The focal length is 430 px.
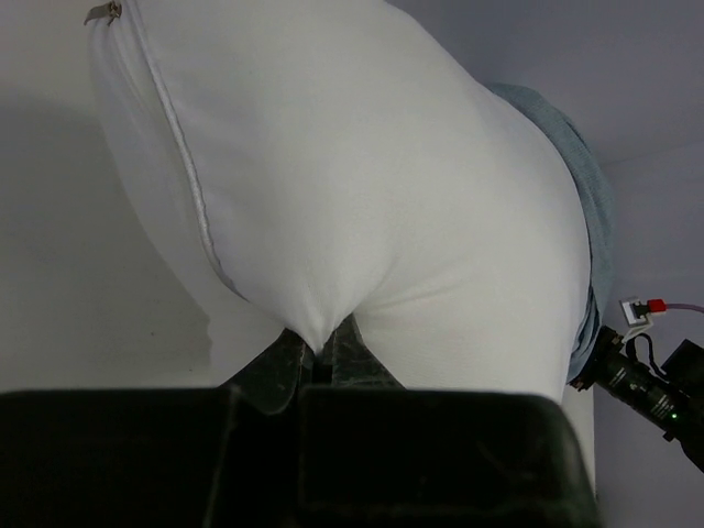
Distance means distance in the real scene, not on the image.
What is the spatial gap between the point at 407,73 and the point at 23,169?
0.327 meters

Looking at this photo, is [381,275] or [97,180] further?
[97,180]

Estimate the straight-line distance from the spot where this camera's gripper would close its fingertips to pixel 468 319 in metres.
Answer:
0.053

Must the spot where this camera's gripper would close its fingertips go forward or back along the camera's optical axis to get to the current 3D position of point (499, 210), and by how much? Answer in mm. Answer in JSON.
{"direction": "forward", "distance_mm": 31}

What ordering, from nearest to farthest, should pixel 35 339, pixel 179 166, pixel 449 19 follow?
pixel 179 166, pixel 35 339, pixel 449 19

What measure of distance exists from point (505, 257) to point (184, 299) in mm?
301

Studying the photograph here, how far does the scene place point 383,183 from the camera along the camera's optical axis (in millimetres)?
140

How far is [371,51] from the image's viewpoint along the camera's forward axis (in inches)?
5.85

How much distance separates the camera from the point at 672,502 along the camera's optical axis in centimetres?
72.3

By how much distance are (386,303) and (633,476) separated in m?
0.891

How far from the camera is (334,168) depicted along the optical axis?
0.128 m

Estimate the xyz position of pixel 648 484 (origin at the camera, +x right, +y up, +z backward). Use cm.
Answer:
(53.3, -40.0, -75.0)

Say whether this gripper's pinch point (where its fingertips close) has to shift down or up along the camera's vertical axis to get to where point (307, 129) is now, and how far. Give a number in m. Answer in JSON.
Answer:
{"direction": "up", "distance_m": 0.055}

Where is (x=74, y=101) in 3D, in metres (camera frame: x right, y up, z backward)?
(-0.232, 0.134, -0.357)

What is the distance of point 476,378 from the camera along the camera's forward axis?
16.6cm

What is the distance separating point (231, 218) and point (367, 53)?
0.077 m

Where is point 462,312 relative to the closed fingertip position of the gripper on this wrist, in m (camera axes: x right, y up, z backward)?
(0.049, -0.003, -0.012)

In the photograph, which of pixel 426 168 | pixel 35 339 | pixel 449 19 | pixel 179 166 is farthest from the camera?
pixel 449 19

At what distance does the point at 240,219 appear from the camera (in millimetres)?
117

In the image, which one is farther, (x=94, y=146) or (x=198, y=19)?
(x=94, y=146)

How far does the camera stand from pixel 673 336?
0.750m

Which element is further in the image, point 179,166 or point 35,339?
point 35,339

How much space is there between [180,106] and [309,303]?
0.064m

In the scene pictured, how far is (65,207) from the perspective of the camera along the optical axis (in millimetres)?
344

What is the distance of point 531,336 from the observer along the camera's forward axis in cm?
18.8

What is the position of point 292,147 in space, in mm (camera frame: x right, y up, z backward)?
(-16, 32, -122)

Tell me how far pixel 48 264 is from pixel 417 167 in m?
0.319
